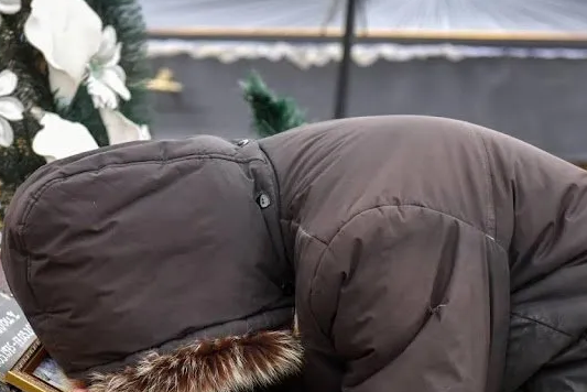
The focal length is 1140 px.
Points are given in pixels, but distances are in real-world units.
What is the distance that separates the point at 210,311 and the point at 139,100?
1.08 m

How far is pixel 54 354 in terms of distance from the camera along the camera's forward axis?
145 cm

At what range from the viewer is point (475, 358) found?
140 centimetres

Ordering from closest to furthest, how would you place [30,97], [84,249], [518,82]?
[84,249] → [30,97] → [518,82]

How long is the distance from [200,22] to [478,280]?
13.3ft

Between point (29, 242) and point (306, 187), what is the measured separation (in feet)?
1.21

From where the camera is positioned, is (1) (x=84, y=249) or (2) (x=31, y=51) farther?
(2) (x=31, y=51)

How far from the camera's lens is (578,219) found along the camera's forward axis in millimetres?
1555

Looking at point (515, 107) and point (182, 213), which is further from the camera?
point (515, 107)

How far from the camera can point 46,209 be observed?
53.2 inches

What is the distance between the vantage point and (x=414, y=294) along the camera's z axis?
54.0 inches

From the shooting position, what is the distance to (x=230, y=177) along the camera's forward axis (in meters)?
1.47

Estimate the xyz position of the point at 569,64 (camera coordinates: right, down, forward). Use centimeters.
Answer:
(118, -56, 503)

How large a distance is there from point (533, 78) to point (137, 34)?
9.75ft

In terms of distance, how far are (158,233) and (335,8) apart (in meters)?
3.01

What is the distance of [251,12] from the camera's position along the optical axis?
214 inches

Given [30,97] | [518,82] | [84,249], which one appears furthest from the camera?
[518,82]

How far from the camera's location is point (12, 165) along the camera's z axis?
216cm

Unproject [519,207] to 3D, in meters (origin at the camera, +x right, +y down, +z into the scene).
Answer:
(0.30, 0.02, 1.54)

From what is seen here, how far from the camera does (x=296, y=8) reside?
5.45 meters

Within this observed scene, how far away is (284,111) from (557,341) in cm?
111

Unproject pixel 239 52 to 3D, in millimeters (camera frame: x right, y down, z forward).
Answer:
(-241, -637, 5095)

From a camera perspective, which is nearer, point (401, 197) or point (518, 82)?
point (401, 197)
